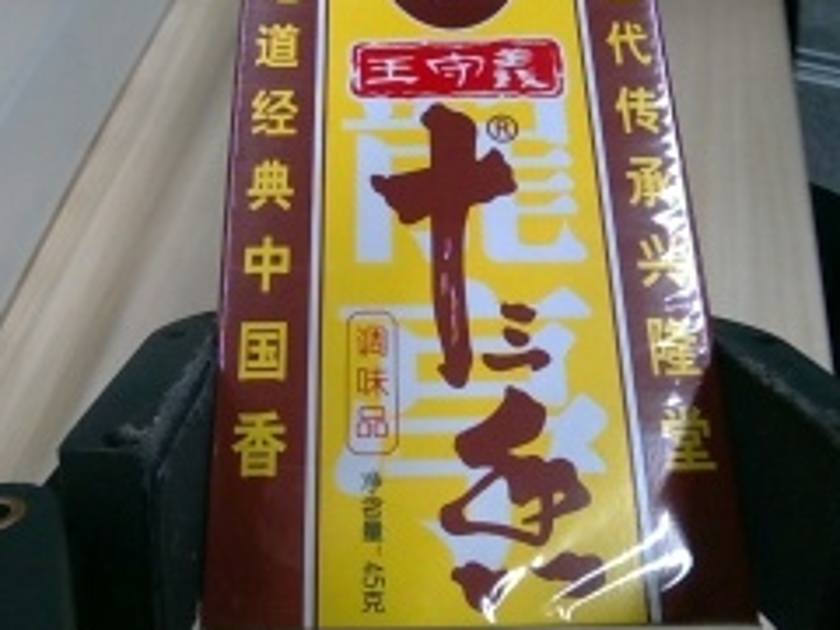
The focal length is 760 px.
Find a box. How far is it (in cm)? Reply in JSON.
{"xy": [470, 463], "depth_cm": 7.7}
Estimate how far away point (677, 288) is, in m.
0.09
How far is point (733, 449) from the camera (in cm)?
7.8
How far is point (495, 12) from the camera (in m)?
0.10
